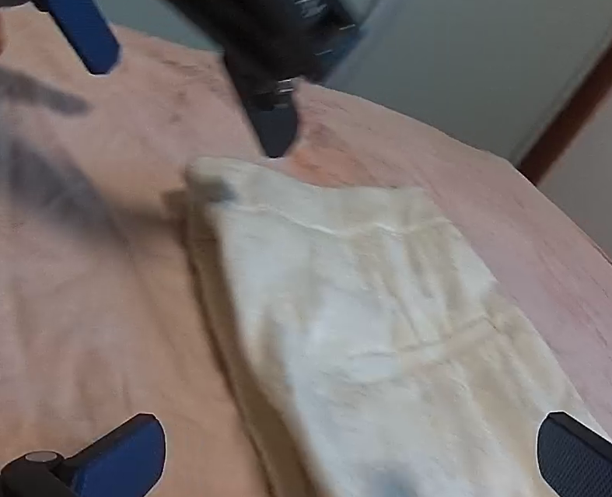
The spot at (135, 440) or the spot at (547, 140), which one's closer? The spot at (135, 440) is nearer the lens.
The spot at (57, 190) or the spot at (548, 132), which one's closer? The spot at (57, 190) is nearer the lens.
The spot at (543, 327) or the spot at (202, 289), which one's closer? The spot at (202, 289) is nearer the lens.
